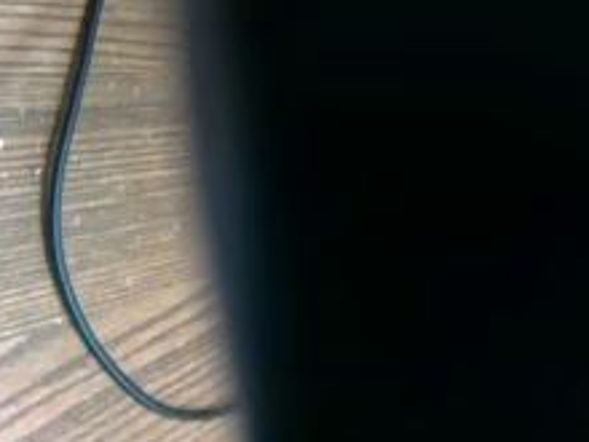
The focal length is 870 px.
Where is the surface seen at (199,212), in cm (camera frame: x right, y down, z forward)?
(-4.3, -0.5, 44.3)

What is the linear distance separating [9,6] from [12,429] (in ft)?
0.555

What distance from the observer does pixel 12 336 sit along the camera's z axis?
382mm

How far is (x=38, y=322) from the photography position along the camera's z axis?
39.0 centimetres

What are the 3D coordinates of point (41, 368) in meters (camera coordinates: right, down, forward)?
(-0.100, 0.060, 0.394)

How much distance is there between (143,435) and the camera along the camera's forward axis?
0.444 m

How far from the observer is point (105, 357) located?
0.419 metres

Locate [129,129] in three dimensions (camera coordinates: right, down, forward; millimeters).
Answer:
(-69, -41, 404)

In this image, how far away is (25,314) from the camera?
1.260ft

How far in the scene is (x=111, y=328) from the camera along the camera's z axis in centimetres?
41.7

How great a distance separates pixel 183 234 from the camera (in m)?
0.438

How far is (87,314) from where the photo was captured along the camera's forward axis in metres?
0.406

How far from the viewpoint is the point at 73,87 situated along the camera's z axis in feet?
1.243
